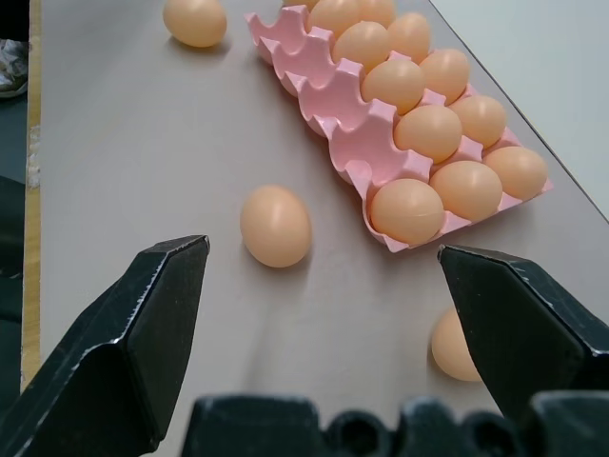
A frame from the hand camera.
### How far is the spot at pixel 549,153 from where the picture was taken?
30.5 cm

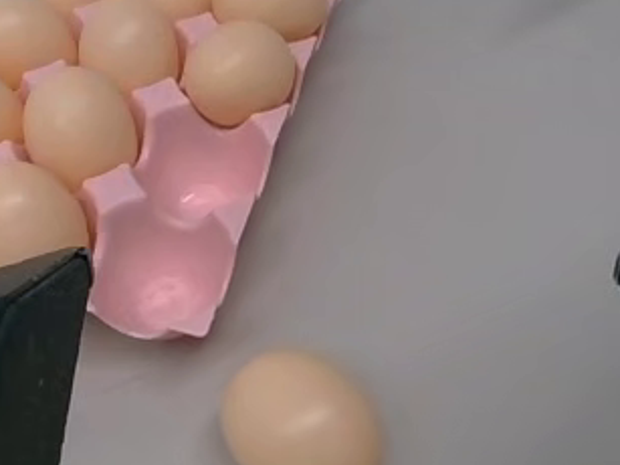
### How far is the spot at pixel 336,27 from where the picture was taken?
37.9 cm

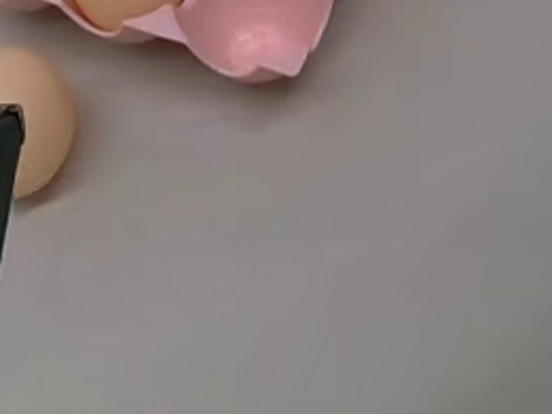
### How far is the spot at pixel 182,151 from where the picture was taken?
24.9 cm

